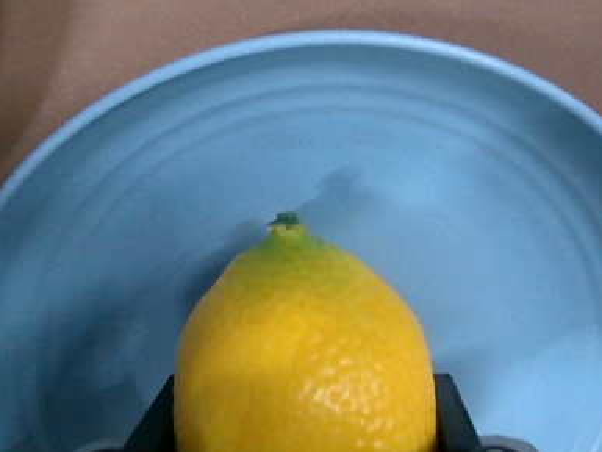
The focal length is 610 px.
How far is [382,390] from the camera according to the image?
0.369ft

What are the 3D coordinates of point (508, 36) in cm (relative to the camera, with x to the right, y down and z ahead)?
(5.3, -4.8, 14.7)

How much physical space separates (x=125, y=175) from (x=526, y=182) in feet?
0.317

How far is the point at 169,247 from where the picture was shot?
6.20 inches

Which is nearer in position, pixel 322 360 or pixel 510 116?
pixel 322 360

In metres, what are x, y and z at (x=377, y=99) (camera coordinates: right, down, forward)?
(0.018, -0.029, 0.137)

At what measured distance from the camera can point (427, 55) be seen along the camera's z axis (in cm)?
13.4

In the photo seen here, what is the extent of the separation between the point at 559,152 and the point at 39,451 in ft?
0.512

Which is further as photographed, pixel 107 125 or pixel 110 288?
pixel 110 288

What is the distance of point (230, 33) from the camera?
0.486 ft

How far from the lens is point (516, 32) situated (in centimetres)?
14.6

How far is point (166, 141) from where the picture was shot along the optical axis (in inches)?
5.58

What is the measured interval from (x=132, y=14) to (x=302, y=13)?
41 mm

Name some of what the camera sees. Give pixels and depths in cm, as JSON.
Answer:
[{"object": "lemon", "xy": [302, 385], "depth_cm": 11.0}, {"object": "blue plate", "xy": [537, 252], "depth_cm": 15.4}]

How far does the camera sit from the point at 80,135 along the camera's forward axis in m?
0.140

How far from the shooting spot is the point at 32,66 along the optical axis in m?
0.152

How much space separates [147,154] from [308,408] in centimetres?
7.0

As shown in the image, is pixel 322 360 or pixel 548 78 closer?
pixel 322 360
